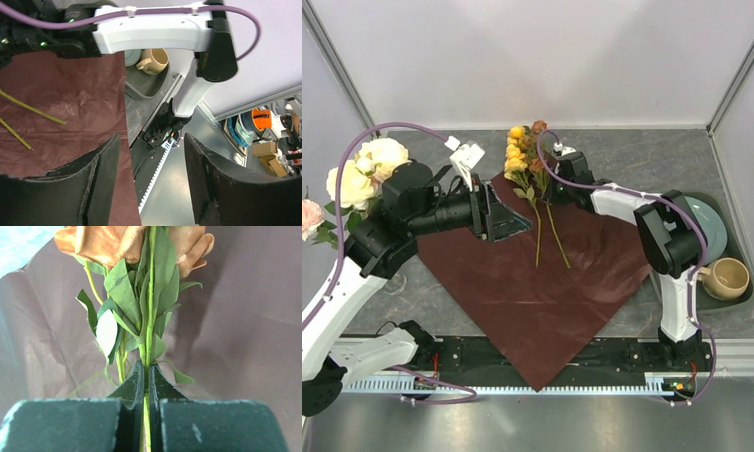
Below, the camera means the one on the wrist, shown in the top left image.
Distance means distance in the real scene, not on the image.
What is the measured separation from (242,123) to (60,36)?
0.856 meters

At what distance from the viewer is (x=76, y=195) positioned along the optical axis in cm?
6.6

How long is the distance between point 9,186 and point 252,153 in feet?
10.770

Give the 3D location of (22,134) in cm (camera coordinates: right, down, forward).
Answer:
(-28.9, 4.6, 40.4)

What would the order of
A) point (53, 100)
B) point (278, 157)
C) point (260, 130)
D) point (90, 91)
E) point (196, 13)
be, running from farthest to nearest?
point (278, 157) → point (260, 130) → point (90, 91) → point (53, 100) → point (196, 13)

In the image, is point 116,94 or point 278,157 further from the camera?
point 278,157

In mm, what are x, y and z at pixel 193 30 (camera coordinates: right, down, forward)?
(58, -126, 275)

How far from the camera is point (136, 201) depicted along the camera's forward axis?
19.14 inches

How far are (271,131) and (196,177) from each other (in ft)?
4.880

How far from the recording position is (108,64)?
535mm

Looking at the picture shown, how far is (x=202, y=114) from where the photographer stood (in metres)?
0.876

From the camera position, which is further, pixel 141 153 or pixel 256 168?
pixel 256 168

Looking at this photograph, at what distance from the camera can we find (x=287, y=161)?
3.138 metres

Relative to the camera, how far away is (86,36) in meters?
0.279

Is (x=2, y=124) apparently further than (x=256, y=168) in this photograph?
No

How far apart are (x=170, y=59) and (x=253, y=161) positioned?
2601mm

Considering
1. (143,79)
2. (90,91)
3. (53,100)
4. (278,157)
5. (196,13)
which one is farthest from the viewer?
(278,157)

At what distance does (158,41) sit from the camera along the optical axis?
11.77 inches

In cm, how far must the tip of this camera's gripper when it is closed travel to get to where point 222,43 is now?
20.6

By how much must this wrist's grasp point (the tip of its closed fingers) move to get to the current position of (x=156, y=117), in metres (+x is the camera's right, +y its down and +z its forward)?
(0.011, -0.004, 0.505)

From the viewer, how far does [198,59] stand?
37.9 centimetres

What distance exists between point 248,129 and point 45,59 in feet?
2.881

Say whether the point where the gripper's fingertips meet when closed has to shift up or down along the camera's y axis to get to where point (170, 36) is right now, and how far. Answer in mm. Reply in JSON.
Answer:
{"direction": "up", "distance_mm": 140}

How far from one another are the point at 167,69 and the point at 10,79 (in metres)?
0.486

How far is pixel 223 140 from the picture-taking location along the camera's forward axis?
0.902 m

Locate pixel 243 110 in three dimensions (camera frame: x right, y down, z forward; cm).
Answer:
(40.2, -1.5, 82.1)

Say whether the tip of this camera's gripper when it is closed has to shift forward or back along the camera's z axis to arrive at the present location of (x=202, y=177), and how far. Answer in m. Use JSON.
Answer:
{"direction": "back", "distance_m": 0.059}
